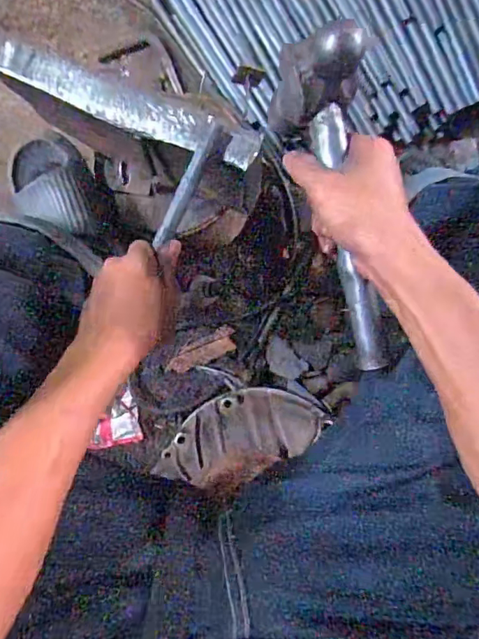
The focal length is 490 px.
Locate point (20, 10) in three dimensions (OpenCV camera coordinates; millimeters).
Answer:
(-358, -505, 805)

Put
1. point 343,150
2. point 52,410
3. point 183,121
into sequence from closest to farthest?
1. point 52,410
2. point 343,150
3. point 183,121

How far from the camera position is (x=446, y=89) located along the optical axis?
751 mm

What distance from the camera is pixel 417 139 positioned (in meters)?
0.791

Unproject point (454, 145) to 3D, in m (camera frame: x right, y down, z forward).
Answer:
(0.351, -0.284, 0.802)

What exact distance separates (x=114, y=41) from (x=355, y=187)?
0.648 metres

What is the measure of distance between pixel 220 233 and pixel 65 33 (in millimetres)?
412

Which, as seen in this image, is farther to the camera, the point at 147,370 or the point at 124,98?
the point at 147,370

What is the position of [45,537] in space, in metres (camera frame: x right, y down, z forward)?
(-0.118, 0.132, 0.297)

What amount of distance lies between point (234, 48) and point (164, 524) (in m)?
0.754

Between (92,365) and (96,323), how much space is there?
1.98 inches

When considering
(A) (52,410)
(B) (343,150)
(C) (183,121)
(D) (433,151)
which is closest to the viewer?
(A) (52,410)

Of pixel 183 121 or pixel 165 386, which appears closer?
pixel 183 121

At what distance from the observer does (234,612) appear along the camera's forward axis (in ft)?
1.002

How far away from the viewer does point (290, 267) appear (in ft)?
2.709

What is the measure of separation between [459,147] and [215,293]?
18.32 inches

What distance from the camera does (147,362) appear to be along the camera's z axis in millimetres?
828

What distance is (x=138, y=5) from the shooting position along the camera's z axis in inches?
31.83

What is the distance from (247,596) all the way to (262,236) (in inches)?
23.53

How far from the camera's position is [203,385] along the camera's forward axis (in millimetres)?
834

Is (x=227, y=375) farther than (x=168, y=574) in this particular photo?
Yes

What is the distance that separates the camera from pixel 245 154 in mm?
465

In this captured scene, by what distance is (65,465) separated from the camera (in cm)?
31.1
